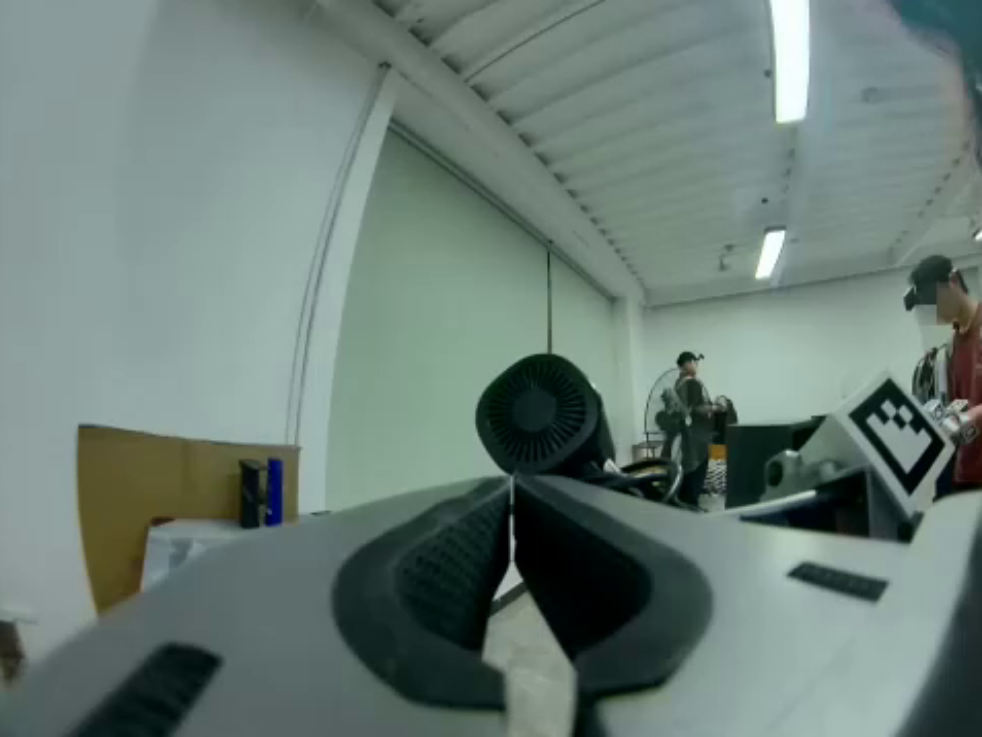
The physical width of the dryer at pixel (544, 416) comes out to 6.8 cm.
